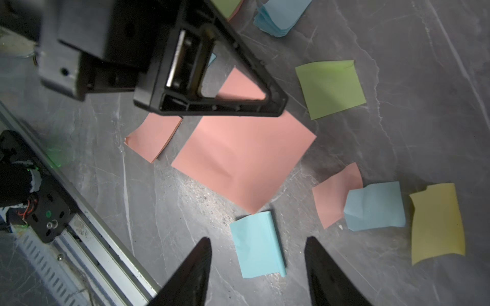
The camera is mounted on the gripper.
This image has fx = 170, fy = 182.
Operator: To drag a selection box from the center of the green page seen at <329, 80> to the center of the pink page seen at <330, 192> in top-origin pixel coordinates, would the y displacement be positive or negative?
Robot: positive
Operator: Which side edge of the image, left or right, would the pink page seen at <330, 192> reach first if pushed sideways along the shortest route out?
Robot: right
